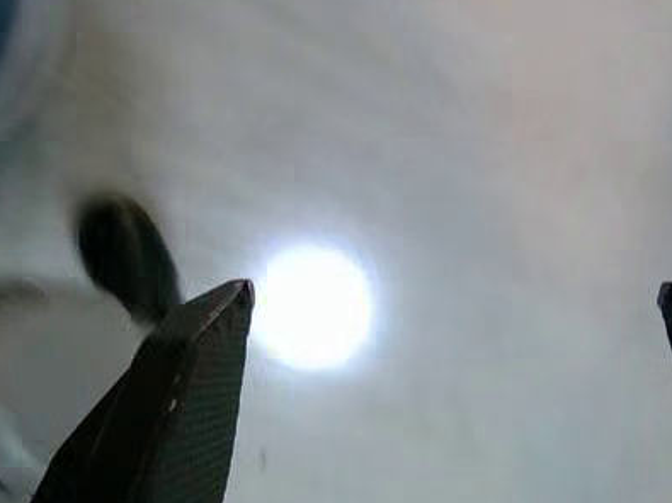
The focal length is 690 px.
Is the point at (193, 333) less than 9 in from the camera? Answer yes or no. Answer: yes
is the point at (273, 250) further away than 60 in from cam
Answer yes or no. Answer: no
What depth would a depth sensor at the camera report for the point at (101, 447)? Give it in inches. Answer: 3.0 in or so.
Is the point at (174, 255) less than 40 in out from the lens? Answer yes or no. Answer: yes
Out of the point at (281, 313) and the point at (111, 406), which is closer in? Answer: Going with the point at (111, 406).
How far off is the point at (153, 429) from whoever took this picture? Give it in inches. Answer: It's 3.0 in away.
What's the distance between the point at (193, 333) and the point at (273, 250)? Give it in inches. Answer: About 21.9 in apart.
